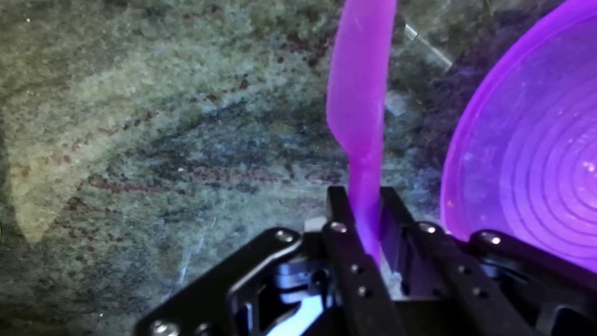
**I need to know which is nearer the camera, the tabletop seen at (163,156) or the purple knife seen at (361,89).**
the purple knife

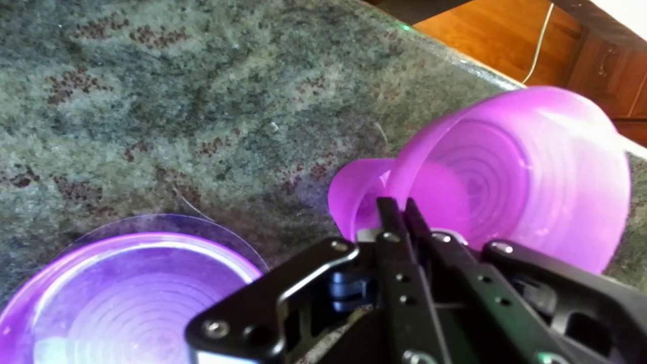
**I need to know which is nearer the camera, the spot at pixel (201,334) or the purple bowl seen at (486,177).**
the spot at pixel (201,334)

